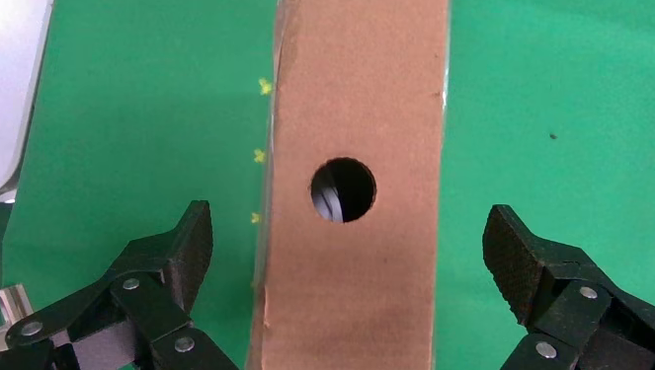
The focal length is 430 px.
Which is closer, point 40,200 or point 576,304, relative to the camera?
point 576,304

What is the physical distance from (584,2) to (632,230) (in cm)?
21.0

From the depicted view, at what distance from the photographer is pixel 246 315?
361 mm

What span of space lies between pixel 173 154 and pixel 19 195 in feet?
0.42

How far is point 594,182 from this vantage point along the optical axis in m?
0.39

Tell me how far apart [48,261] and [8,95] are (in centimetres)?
16.2

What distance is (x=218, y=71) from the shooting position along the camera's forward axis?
363mm

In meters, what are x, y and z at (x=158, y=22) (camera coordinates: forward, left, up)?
(0.360, 0.141, 0.136)

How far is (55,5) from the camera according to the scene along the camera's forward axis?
354mm

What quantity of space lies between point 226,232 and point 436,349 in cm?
20.8

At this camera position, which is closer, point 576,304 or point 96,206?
point 576,304

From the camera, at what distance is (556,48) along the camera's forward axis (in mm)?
385

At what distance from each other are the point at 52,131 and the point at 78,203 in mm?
63

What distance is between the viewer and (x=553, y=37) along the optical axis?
1.263 ft

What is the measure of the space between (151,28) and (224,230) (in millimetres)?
180

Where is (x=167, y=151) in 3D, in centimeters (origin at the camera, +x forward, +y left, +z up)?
(35.8, 13.4, 2.8)

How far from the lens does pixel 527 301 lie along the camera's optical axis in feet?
0.39

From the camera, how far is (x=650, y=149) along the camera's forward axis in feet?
1.28

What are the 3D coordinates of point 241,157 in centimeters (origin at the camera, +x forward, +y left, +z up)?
(36.3, 7.2, 2.3)

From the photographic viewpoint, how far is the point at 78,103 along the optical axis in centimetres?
35.3
